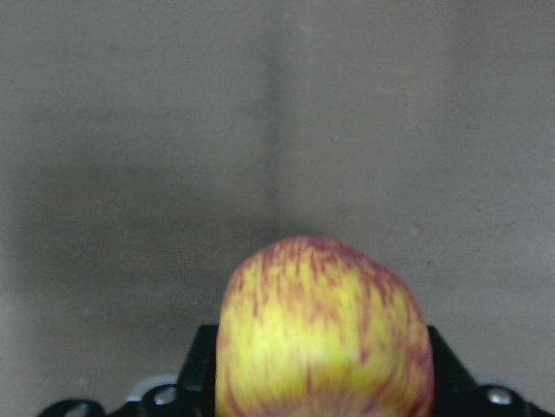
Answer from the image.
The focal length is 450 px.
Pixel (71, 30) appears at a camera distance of 136 millimetres.
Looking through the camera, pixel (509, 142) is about 146 millimetres away.
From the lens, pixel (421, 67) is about 139 millimetres away.
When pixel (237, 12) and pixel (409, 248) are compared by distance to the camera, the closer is pixel (237, 12).
